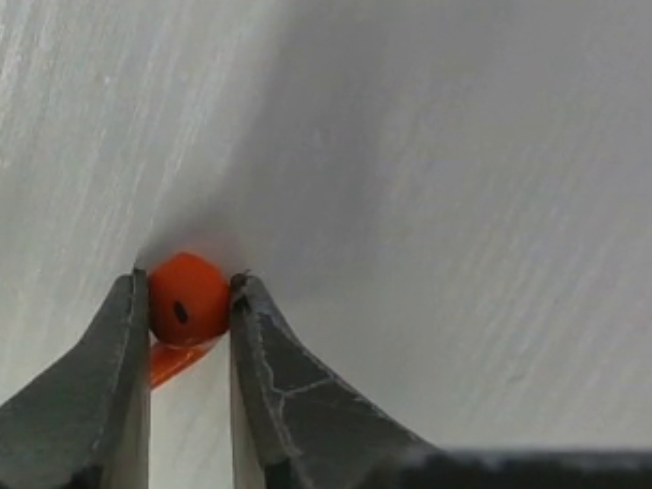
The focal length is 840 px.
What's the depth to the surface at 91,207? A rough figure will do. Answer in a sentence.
Along the camera's viewing axis, the surface at 91,207 is 14 centimeters out.
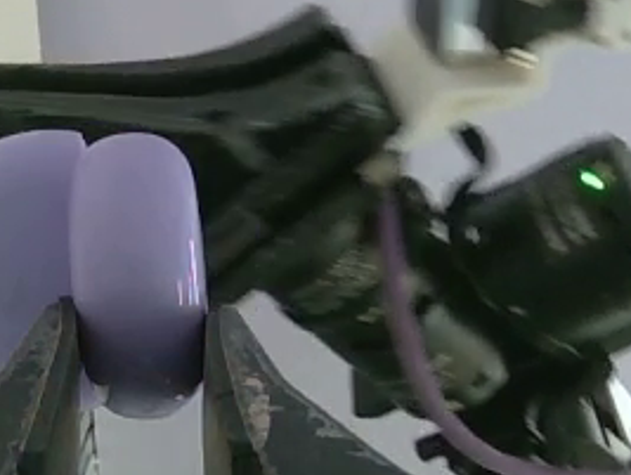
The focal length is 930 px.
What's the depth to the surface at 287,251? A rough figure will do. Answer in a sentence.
Along the camera's viewing axis, the surface at 287,251 is 28 centimeters out.
